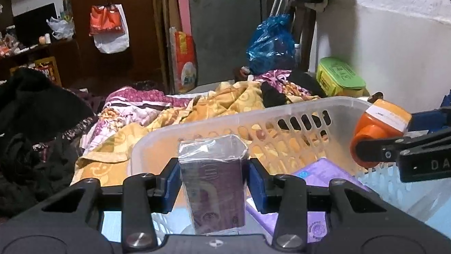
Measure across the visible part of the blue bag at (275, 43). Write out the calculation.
Real size ≈ 28.2 cm
Edge pixels: (248, 47), (294, 41)
Size in the image = √((294 − 248)² + (47 − 41)²) = 46 px
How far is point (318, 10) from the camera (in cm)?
125.9
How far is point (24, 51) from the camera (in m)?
2.013
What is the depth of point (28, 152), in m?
0.708
